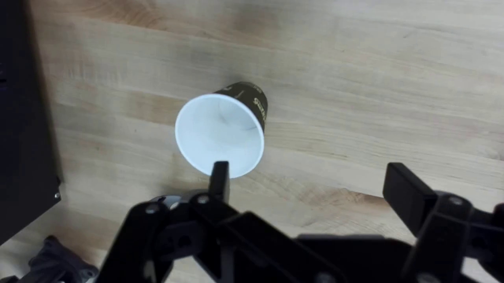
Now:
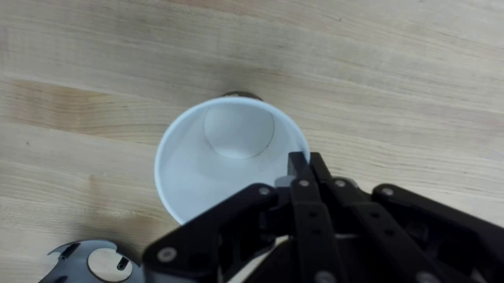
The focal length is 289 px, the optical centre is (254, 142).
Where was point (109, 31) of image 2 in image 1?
[187, 60]
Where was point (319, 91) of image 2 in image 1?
[329, 100]
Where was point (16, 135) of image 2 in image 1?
[129, 125]
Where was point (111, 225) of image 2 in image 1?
[185, 187]
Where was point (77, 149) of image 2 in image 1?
[165, 136]
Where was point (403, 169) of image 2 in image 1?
[395, 158]
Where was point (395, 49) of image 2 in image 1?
[386, 71]
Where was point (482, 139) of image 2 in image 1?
[460, 138]
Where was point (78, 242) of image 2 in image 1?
[164, 196]
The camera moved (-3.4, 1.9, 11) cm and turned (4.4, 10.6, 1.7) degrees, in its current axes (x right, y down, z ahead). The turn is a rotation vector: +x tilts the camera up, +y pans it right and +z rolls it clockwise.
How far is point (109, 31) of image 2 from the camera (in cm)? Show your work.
Same point in image 1: (187, 60)
Lens distortion: small
Corrected for the turn = (187, 60) rotated by (-4.4, -10.6, -1.7) degrees = (127, 82)
Disparity in y = 82 - 31 = 51 px
Pixels from centre = 82 - 142 = -60 px
Depth = (focal length * move down - pixels from centre * move ahead) / disparity = (289 * 1.9 - (-60) * 11) / 51 = (549.1 - (-660)) / 51 = 1209.1 / 51 = 23.7 cm
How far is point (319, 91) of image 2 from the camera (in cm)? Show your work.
Same point in image 1: (329, 100)
Lens distortion: small
Corrected for the turn = (329, 100) rotated by (-4.4, -10.6, -1.7) degrees = (273, 122)
Disparity in x = 273 - 319 = -46 px
Pixels from centre = 273 - 254 = 19 px
Depth = (focal length * move right - pixels from centre * move ahead) / disparity = (289 * (-3.4) - 19 * 11) / (-46) = (-982.6 - 209) / (-46) = -1191.6 / (-46) = 25.9 cm
